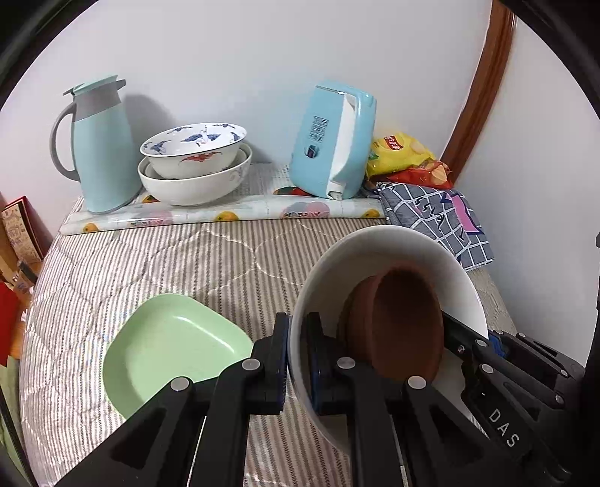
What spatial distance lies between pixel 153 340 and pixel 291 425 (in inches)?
6.47

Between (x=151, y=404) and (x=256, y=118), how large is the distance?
0.481m

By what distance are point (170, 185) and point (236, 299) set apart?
0.175 metres

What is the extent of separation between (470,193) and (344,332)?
2.252 ft

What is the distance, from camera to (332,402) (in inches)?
2.56

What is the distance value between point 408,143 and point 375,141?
0.078 m

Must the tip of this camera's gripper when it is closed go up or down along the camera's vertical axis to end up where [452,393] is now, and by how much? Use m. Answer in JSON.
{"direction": "down", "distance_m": 0.046}

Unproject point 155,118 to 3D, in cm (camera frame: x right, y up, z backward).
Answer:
(-27.7, 28.1, -32.7)

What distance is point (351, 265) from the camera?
0.379ft

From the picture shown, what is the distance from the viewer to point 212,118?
1.218ft

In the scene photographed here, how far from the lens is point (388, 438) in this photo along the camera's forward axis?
44 mm

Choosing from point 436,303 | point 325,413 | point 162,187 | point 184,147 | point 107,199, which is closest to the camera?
point 325,413

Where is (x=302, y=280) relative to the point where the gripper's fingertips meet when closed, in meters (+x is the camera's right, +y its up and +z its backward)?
(0.008, 0.008, -0.168)

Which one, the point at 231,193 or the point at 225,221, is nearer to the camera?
the point at 225,221

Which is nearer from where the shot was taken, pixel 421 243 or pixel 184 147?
pixel 421 243

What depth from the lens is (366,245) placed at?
11.4 cm

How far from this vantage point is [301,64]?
32.3cm

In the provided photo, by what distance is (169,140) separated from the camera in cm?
33.8

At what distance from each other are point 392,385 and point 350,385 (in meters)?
0.016

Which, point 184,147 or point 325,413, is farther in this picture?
point 184,147

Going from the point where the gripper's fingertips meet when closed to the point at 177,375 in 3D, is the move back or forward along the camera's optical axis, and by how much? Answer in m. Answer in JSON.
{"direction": "forward", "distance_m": 0.056}

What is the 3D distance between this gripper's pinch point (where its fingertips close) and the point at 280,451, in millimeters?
155

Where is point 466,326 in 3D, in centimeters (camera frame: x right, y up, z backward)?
(10.2, -4.0, -10.6)

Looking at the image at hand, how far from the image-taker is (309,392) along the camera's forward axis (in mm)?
78

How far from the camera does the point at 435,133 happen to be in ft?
1.610

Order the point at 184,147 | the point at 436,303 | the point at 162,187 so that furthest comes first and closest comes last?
the point at 184,147
the point at 162,187
the point at 436,303

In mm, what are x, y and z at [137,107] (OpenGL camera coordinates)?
(-312, 299, -293)
